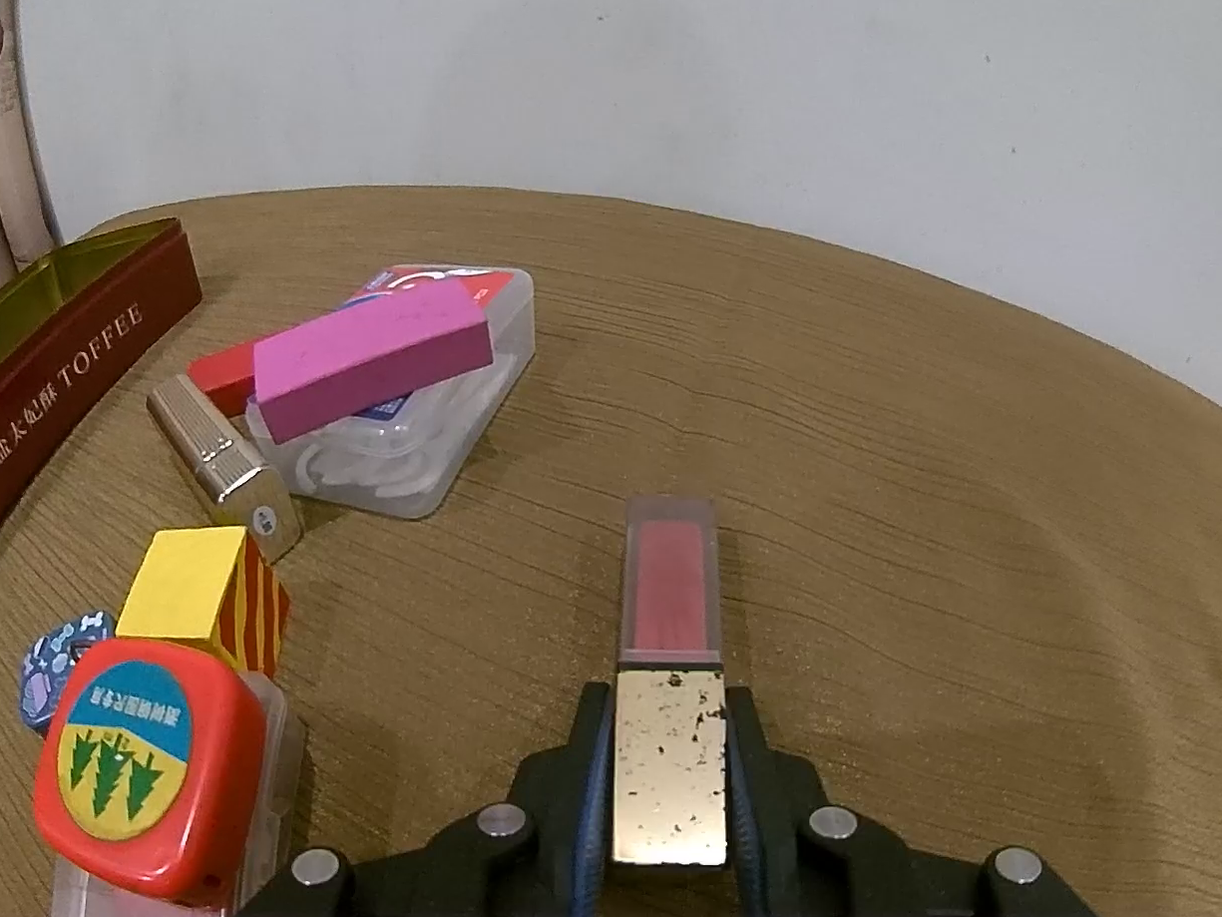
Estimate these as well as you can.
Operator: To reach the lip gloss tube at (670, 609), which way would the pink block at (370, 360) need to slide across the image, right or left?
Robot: Right.
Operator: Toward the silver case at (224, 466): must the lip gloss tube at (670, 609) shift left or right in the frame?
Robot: Left.
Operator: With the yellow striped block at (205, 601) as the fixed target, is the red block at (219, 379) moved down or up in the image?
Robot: Down.
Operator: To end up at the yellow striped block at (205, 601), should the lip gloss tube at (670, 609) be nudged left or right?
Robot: Left.
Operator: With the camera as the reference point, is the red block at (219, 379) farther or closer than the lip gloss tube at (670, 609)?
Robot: Farther.
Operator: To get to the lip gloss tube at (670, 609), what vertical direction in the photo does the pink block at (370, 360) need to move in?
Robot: Down.
